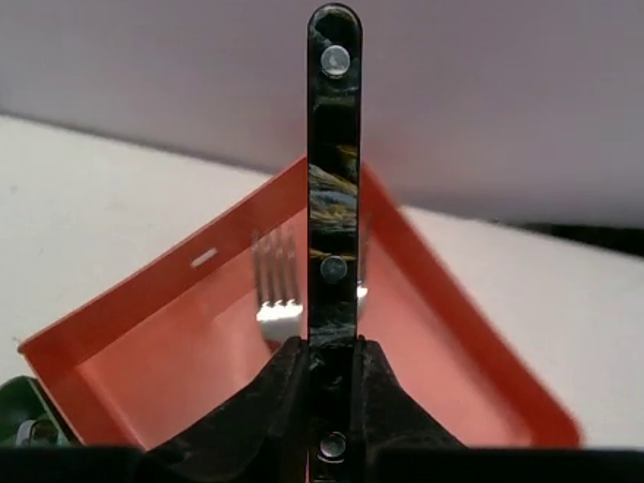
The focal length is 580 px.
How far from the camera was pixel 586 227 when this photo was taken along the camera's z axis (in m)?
0.357

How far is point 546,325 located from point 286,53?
0.687ft

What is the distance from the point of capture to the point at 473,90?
261 mm

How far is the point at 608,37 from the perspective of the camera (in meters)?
0.214

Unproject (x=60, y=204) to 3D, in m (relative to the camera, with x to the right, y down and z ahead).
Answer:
(-0.152, -0.021, 0.345)

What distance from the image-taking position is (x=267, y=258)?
1.093 feet

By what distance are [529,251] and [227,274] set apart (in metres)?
0.181

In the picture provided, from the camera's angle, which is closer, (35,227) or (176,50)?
(176,50)

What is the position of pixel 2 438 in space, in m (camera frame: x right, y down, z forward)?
(-0.163, 0.100, 0.292)

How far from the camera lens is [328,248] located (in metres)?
0.118

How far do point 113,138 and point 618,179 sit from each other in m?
0.294

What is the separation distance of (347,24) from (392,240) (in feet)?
0.722

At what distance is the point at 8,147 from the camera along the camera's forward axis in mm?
356

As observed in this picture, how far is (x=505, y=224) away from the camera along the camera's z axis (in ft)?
1.223

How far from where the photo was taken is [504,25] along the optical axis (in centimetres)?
22.1

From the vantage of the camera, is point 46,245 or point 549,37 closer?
point 549,37

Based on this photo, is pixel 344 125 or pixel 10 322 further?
pixel 10 322

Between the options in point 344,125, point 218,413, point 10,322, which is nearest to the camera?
point 218,413

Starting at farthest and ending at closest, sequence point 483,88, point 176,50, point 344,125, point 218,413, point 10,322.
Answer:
point 10,322
point 176,50
point 483,88
point 344,125
point 218,413

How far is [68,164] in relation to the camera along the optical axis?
353mm

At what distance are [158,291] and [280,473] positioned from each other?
23.3cm

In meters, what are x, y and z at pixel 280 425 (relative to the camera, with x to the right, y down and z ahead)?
(-0.006, 0.029, 0.088)

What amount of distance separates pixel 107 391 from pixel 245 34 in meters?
0.196
